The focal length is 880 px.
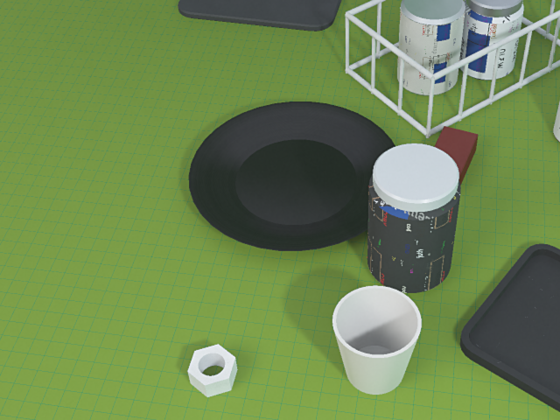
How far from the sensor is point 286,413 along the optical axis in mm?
774

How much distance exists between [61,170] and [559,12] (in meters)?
0.604

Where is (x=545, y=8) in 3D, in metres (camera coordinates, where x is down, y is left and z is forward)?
(-0.272, -0.358, 1.173)

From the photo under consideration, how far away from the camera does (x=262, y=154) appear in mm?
1001

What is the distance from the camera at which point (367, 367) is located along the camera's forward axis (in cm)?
73.8

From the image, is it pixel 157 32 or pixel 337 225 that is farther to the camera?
pixel 157 32

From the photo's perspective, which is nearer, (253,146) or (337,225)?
(337,225)

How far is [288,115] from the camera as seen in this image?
102.8cm

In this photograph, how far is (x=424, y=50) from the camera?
1.009 metres

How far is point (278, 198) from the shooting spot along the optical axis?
951mm

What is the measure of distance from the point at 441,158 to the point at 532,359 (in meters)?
0.201

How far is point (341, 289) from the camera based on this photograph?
0.866m

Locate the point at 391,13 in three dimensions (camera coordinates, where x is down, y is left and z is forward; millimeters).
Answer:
(-266, -151, 1184)

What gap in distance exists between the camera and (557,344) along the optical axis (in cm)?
80.3

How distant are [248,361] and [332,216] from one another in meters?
0.195

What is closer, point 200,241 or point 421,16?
point 200,241

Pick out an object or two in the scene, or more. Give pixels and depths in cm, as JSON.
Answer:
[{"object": "can", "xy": [430, 42], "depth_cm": 99.9}, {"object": "cup", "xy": [376, 333], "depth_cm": 80.3}, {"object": "plate", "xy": [288, 175], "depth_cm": 97.5}, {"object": "nut", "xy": [210, 360], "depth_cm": 80.6}]

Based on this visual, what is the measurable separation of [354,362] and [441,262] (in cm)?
14.9
